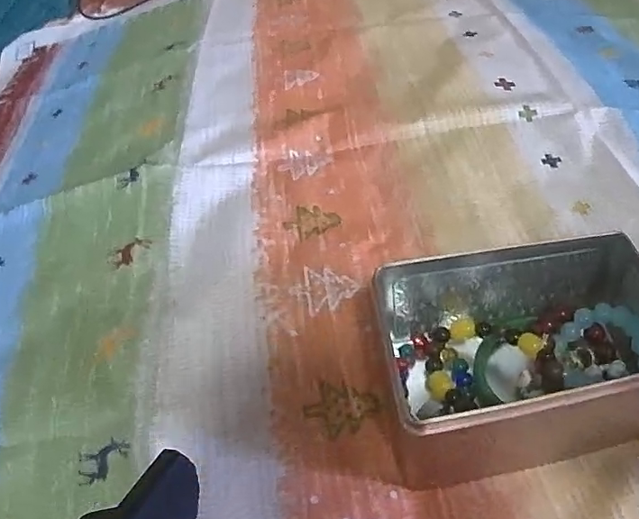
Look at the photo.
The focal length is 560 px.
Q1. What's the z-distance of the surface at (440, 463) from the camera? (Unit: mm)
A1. Estimated at 229 mm.

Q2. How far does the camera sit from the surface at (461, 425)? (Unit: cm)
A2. I'd say 20.9 cm.

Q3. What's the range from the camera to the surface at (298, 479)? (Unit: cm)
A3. I'd estimate 26.2 cm.

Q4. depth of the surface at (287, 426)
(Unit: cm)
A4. Estimated at 28.3 cm.

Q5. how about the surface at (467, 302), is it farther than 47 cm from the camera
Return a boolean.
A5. false

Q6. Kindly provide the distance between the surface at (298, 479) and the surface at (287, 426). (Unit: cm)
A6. The distance is about 3.1 cm.

